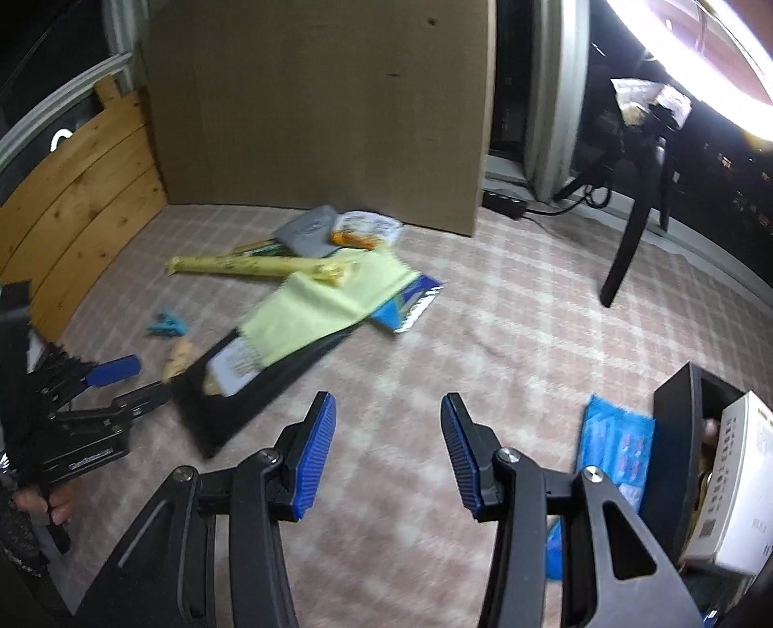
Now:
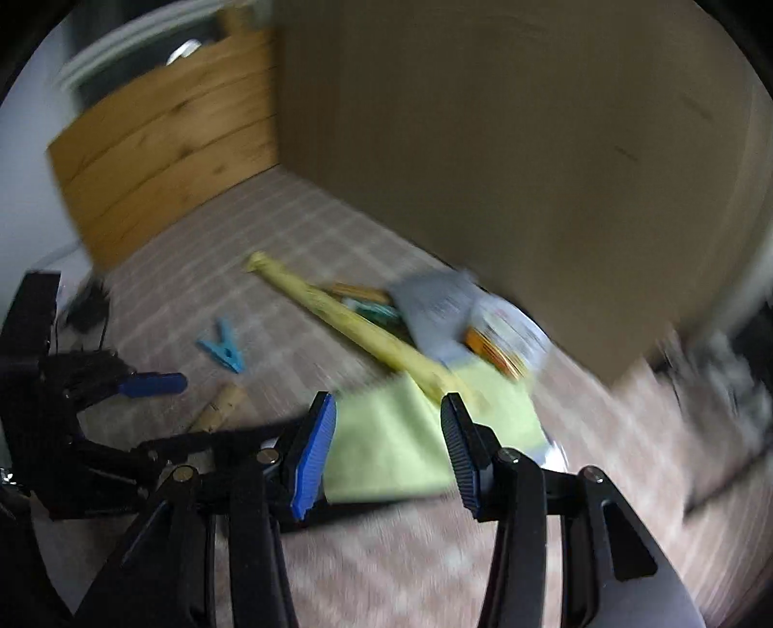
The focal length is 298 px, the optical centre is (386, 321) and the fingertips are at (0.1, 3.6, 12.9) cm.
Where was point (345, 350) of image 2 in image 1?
[252, 284]
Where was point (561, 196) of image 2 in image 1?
[365, 123]
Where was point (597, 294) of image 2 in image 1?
[417, 172]
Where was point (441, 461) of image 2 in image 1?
[338, 312]
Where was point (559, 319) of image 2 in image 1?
[403, 205]
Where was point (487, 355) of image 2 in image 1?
[352, 242]
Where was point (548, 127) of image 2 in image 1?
[343, 84]
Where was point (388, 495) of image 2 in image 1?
[305, 344]
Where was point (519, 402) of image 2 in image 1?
[385, 259]
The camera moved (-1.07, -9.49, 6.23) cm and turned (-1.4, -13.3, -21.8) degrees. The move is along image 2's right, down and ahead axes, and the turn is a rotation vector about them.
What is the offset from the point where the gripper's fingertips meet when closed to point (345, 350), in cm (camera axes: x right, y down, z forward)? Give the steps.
Match in image 1: (252, 284)
Lens distortion: too large to triangulate
Depth ≈ 21.5 cm
Right of the camera = (x - centre x) × depth / focal length = (345 - 386) × 21.5 / 298 = -3.0 cm
Down from the camera = (y - centre y) × depth / focal length = (350 - 321) × 21.5 / 298 = 2.1 cm
Offset = (right, down, depth) - fingertips = (-3.0, 2.1, 21.5) - (0.1, 3.6, 12.9) = (-3.1, -1.5, 8.6) cm
Between the fingers? no
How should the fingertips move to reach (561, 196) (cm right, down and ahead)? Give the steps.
Match in image 1: (365, 123)
Lens distortion: too large to triangulate
Depth ≈ 15.6 cm
Right of the camera ≈ 11.2 cm
Down from the camera ≈ -8.1 cm
Offset = (right, down, depth) - fingertips = (11.2, -8.1, 15.6) - (0.1, 3.6, 12.9) = (11.1, -11.7, 2.7) cm
Between the fingers? no
